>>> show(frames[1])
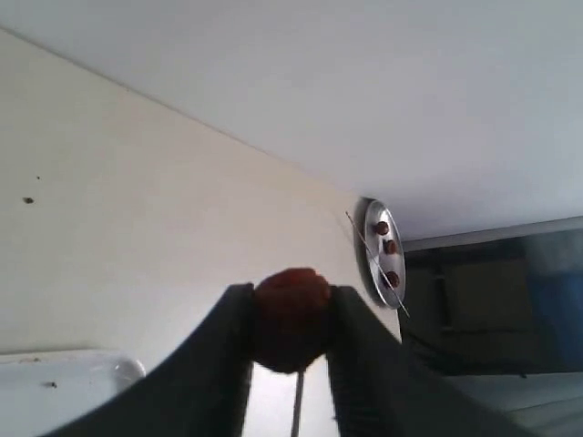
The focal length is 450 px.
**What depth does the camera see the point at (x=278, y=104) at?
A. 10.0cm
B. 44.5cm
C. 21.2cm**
B

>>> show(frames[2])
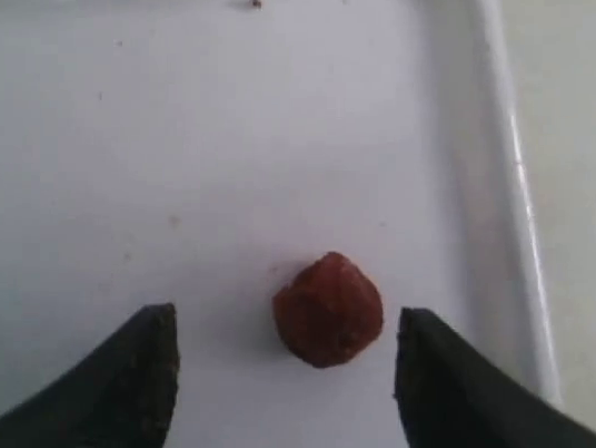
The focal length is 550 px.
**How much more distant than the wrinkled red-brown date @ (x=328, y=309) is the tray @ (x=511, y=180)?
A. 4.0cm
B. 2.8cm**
B

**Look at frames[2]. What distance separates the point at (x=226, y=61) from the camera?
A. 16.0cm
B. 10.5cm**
A

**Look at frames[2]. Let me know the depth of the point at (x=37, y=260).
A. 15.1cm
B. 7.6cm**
A

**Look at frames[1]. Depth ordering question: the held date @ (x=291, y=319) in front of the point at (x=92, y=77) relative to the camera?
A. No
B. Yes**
B

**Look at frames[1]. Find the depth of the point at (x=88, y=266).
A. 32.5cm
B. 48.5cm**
A

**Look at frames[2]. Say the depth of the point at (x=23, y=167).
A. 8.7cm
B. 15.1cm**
B

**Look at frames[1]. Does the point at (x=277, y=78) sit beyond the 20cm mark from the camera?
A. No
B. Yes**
B

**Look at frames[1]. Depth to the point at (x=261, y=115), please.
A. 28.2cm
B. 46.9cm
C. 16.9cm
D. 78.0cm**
B

